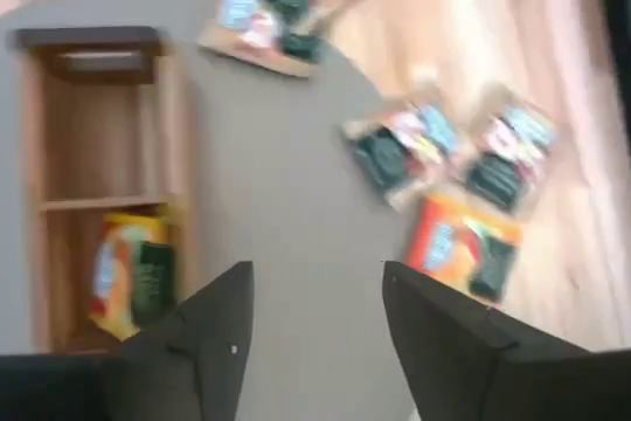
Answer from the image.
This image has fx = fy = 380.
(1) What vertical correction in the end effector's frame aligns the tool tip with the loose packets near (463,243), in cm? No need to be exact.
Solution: Shift 5 centimetres down.
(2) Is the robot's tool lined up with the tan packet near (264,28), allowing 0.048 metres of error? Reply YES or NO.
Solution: NO
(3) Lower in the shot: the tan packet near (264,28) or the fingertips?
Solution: In the shot, the fingertips appear lower than the tan packet near (264,28).
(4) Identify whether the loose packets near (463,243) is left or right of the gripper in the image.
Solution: Right, judging by the image.
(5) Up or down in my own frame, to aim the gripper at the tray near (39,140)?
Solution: It's up in the gripper's frame.
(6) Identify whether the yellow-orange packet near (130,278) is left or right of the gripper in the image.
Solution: The answer is left.
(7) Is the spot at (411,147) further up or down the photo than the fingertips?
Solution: The spot at (411,147) is further up in the photo.
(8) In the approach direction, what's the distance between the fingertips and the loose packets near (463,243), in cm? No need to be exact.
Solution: It's 14 centimetres.
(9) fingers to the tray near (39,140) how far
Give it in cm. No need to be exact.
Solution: It measures 17 centimetres.
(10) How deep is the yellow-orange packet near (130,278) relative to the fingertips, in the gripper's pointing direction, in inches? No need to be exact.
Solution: Still 3 inches.
